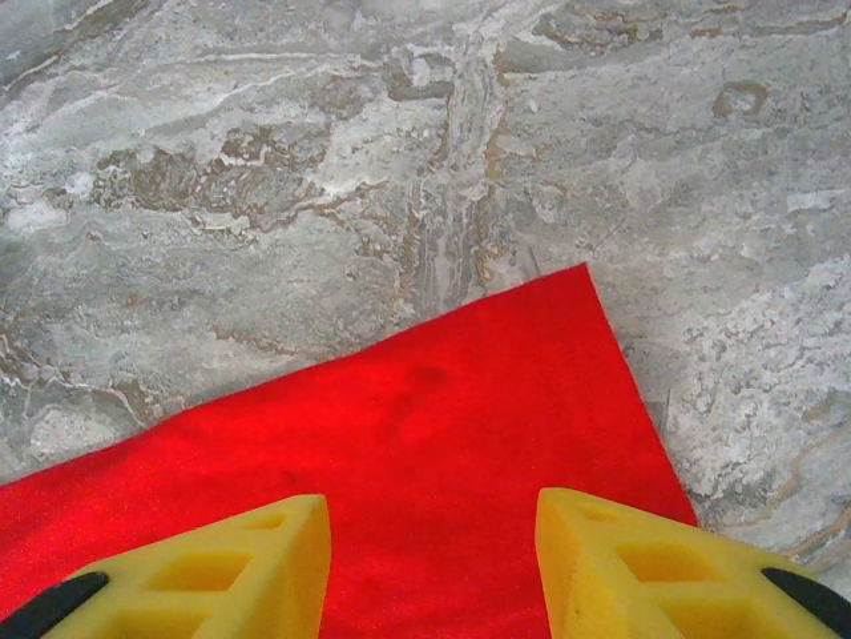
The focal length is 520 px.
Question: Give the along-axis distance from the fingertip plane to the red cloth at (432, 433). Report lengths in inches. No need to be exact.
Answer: about 3 inches

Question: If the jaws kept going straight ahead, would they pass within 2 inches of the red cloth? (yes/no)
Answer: yes

